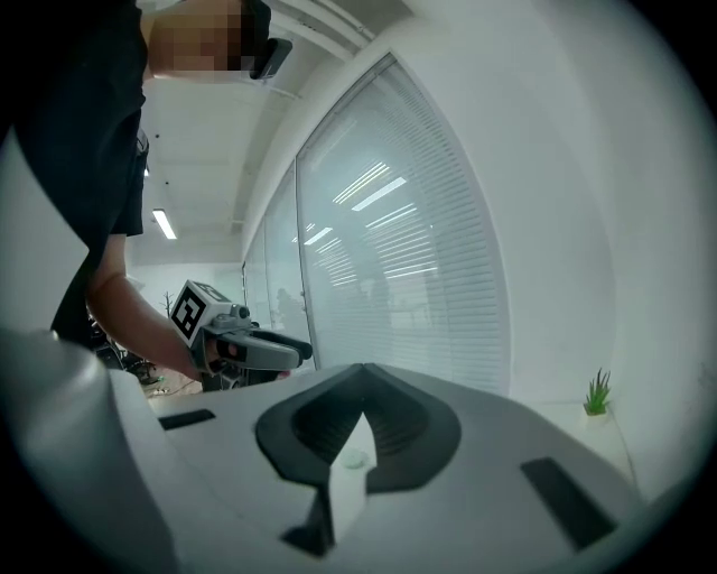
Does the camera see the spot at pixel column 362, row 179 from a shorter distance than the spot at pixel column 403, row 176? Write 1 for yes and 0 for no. 0
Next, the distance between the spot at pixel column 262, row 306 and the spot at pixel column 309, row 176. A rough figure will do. The spot at pixel column 262, row 306 and the spot at pixel column 309, row 176 sit about 193 cm from each other.
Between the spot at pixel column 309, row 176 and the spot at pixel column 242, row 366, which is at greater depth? Of the spot at pixel column 309, row 176 and the spot at pixel column 242, row 366, the camera is farther from the spot at pixel column 309, row 176.
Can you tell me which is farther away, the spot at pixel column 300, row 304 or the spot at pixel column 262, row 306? Comparing how far the spot at pixel column 300, row 304 and the spot at pixel column 262, row 306 are from the camera, the farther is the spot at pixel column 262, row 306.
